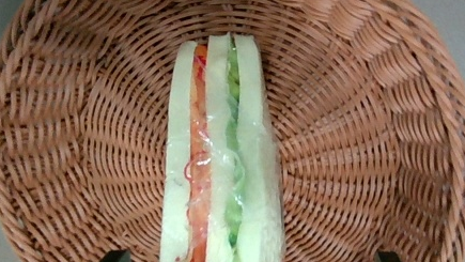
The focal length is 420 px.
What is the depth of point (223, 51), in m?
0.232
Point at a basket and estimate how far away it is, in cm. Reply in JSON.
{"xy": [375, 124], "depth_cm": 26.5}
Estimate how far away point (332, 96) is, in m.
0.259
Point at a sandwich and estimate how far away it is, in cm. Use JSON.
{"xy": [221, 226], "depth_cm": 19.1}
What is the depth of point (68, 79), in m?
0.264
